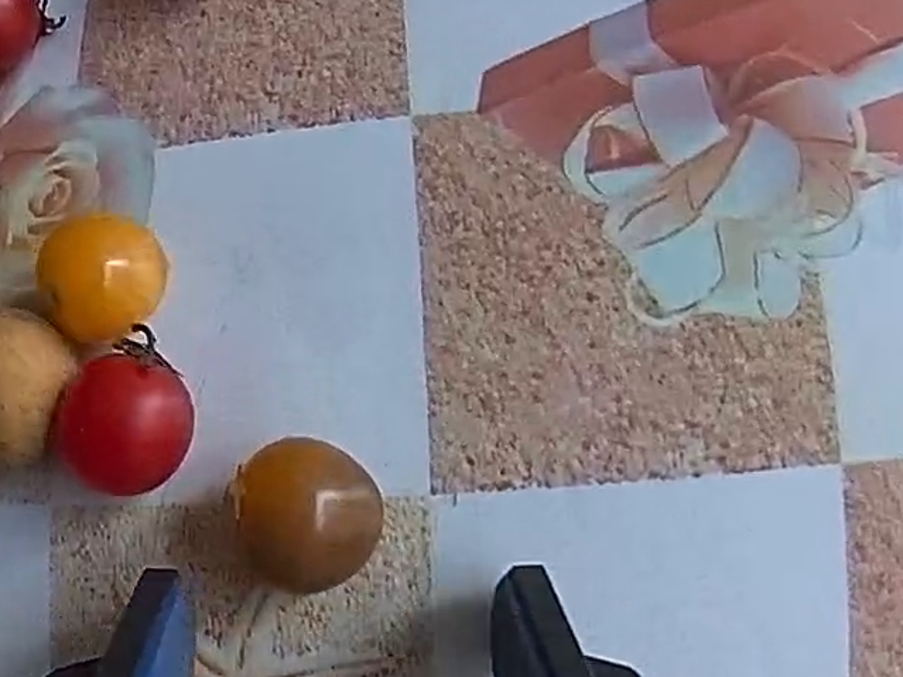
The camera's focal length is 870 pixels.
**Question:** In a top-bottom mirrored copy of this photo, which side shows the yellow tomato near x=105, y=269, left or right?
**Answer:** left

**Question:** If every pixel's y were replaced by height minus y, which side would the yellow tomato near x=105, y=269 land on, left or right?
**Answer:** left

